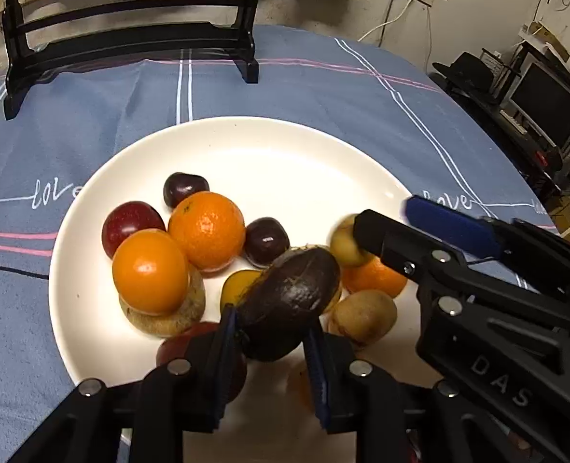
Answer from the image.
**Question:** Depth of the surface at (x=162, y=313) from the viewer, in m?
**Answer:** I'd say 0.12 metres.

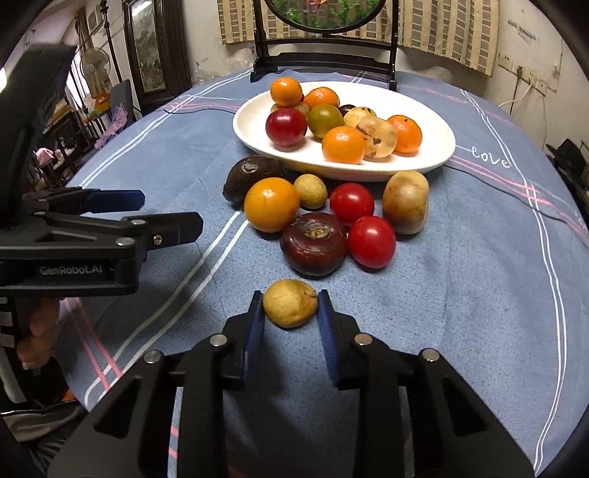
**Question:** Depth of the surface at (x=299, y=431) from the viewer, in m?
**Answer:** I'd say 0.08 metres.

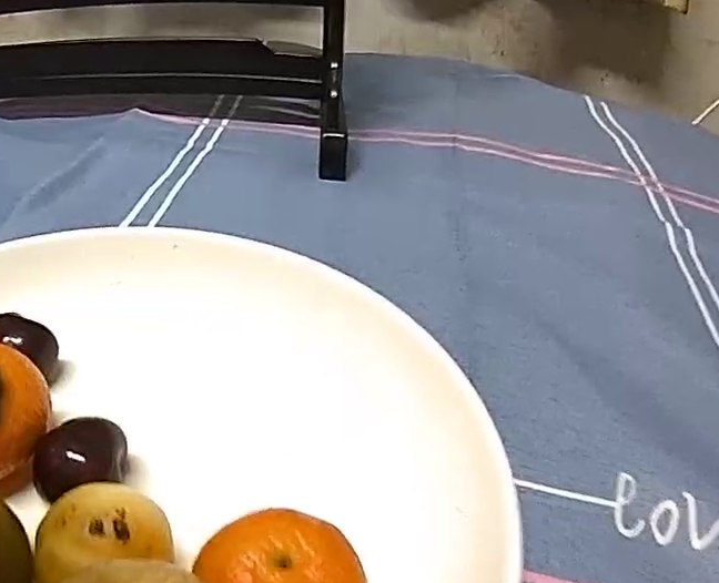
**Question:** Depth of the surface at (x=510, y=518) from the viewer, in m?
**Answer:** I'd say 0.17 metres.

